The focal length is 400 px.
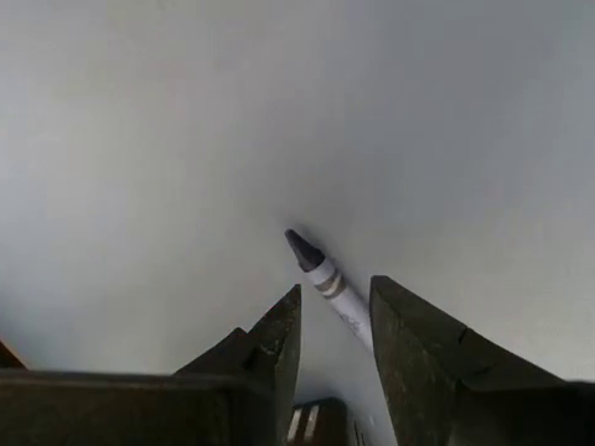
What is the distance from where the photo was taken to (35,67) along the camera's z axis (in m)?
0.110

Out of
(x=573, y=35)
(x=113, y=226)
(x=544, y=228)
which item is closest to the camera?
(x=573, y=35)

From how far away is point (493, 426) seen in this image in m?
0.050

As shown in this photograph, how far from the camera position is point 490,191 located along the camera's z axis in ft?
0.351

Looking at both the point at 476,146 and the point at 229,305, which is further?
the point at 229,305

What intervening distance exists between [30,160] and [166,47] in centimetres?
6.2

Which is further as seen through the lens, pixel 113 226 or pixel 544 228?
pixel 113 226

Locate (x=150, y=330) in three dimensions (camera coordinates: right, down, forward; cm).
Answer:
(-5.7, 4.2, 15.4)

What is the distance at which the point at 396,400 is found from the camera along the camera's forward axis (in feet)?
0.277

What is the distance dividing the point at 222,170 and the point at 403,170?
5.1 cm

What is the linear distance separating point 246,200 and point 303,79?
1.52 inches

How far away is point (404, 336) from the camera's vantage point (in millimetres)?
78

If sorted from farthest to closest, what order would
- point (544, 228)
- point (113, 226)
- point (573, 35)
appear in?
point (113, 226) > point (544, 228) > point (573, 35)

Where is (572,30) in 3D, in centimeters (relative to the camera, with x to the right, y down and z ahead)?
(5.9, -4.2, 8.7)

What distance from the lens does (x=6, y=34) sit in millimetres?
106

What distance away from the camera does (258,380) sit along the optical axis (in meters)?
0.056

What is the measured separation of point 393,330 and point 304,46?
69mm

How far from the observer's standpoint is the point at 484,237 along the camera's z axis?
0.113 m

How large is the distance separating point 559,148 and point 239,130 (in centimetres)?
8.1

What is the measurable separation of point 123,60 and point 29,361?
0.487 feet

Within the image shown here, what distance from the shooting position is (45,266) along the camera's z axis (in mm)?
147

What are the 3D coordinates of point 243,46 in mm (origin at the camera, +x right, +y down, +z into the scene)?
(-13, -44, 99)
